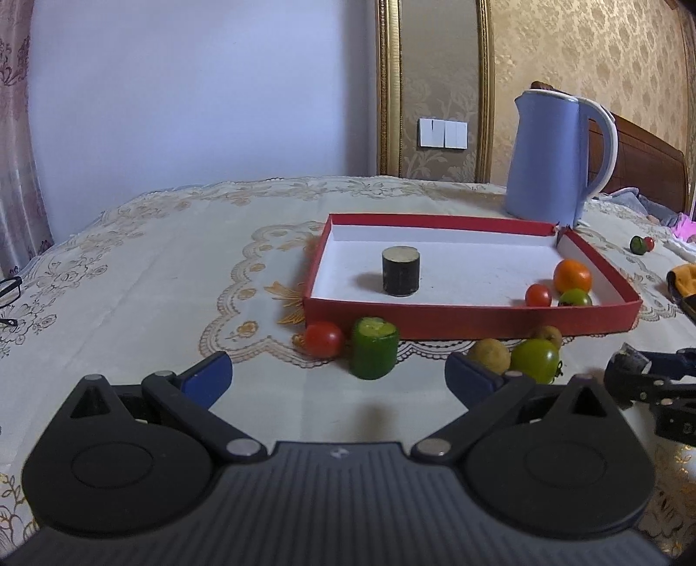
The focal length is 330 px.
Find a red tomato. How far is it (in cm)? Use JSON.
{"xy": [325, 341], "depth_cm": 21.1}
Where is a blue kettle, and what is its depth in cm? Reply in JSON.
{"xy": [547, 180], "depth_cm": 42.9}
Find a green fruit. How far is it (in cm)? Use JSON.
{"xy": [537, 358], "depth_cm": 17.4}
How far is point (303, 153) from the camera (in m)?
0.958
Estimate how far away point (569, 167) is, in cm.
40.5
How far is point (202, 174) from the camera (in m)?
0.919
